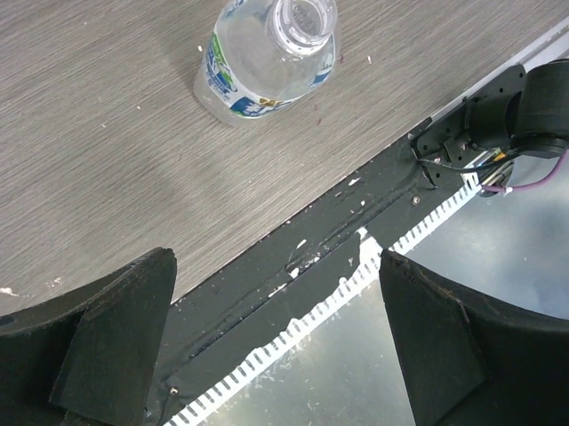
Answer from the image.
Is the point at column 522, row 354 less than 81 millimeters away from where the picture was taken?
Yes
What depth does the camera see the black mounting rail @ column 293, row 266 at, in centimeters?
39.1 centimeters
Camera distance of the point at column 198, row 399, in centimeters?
37.2 centimeters
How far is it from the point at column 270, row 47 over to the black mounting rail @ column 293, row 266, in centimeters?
25.7 centimeters
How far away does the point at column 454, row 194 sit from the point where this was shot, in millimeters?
455 millimeters
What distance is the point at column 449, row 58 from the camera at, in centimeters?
42.5 centimeters
